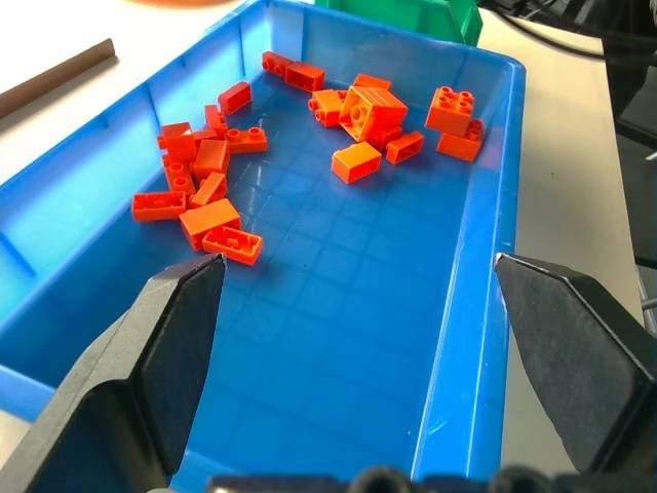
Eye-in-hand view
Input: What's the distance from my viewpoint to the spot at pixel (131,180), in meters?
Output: 0.239 m
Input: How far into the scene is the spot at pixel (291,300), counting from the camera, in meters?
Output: 0.216 m
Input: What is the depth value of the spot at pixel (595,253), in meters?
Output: 0.270 m
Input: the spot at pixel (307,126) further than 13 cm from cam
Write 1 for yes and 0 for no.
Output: 1
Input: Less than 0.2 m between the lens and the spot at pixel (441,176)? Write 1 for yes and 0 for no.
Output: 0
